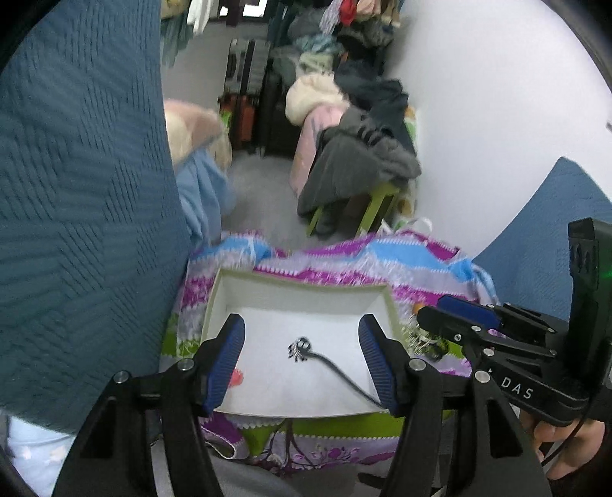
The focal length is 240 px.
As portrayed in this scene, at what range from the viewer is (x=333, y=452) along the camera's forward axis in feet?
0.815

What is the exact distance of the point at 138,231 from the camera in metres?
0.220

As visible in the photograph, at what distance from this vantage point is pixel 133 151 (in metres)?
0.183

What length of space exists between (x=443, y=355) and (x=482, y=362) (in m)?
0.374

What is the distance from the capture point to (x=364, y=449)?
25.9cm

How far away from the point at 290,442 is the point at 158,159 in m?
0.415

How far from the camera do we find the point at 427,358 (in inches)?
15.01

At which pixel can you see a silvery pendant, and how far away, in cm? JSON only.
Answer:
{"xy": [300, 349], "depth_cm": 34.7}

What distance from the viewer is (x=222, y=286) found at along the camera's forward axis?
31.7 centimetres

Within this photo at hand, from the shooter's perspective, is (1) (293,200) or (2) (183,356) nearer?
(2) (183,356)

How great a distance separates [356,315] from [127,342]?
1.177 ft

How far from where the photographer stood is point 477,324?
0.129m

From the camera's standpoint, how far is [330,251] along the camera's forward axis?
0.697 metres

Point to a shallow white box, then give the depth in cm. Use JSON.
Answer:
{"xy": [229, 291], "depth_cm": 33.6}

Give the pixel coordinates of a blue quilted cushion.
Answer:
[76, 191]

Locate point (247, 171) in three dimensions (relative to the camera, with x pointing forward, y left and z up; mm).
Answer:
(1439, 349, 556)

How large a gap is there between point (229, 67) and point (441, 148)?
4.287 feet

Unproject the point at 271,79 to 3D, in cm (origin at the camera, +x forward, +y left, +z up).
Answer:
(115.3, 18.1, 110.4)

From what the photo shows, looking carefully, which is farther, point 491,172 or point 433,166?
point 433,166

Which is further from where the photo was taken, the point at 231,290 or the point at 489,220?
the point at 489,220
